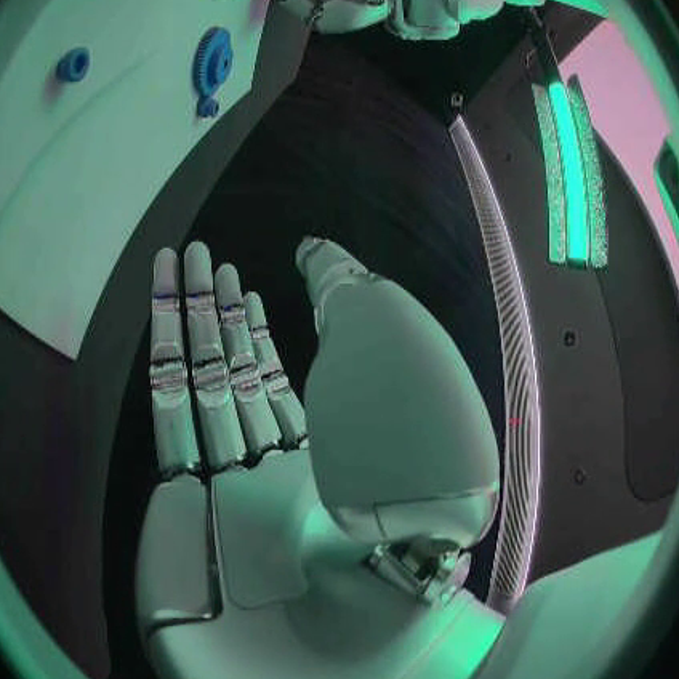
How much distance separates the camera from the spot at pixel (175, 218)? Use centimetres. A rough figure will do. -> Roughly 22 cm.
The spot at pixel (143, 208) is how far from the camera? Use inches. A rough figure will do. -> I'd say 5 in.
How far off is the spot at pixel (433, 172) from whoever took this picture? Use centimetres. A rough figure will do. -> The spot at pixel (433, 172) sits about 124 cm away.
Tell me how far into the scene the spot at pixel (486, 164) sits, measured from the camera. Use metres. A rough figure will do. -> Maybe 1.35 m.
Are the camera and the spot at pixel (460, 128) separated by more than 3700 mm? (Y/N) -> N.
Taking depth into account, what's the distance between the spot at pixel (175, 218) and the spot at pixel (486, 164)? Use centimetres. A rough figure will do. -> Around 213 cm, point to point.
